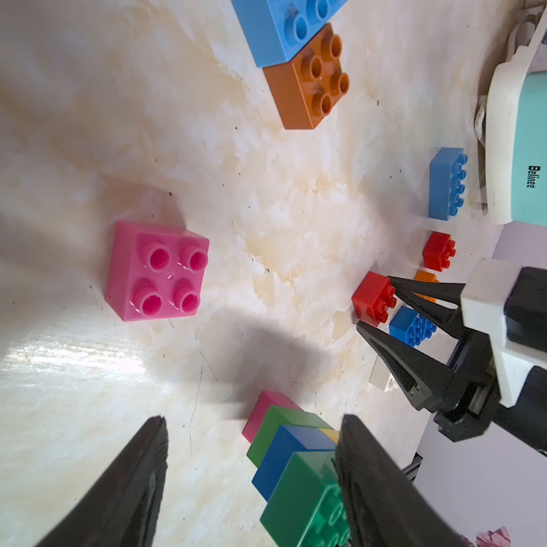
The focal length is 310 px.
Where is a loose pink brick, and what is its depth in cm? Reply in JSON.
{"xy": [157, 271], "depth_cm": 10.7}
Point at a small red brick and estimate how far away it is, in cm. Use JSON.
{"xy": [372, 295], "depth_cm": 26.3}
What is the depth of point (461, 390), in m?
0.207
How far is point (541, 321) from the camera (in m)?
0.149
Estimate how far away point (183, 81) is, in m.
0.119
